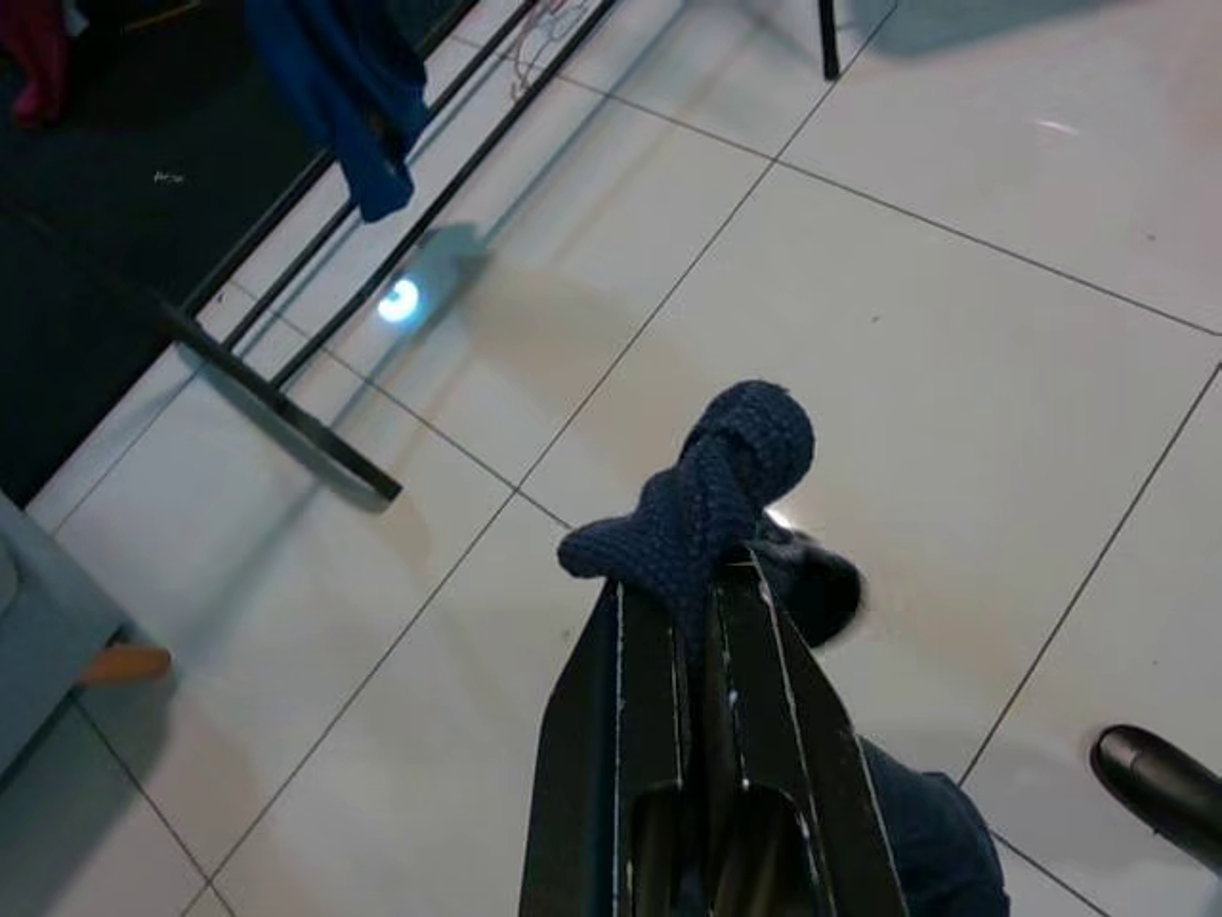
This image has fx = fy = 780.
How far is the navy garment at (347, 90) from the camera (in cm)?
88.2
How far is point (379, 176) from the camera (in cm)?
93.4
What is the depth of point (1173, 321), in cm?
86.5
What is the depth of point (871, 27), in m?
1.10
